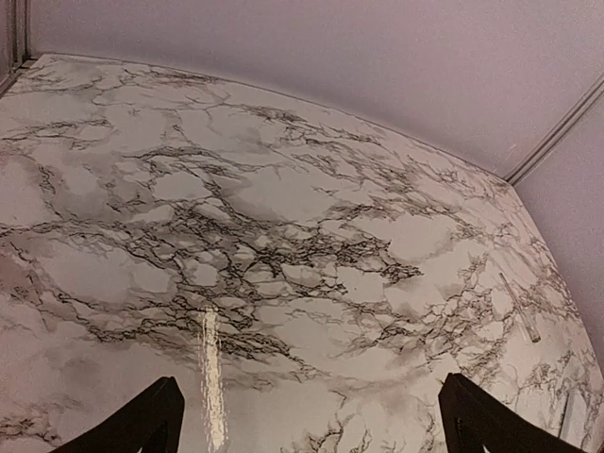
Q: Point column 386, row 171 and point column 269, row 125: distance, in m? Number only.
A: 0.191
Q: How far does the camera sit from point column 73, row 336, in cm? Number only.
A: 17.4
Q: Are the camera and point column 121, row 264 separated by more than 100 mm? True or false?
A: True
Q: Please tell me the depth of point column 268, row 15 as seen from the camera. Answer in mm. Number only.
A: 405
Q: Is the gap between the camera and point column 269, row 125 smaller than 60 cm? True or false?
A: True
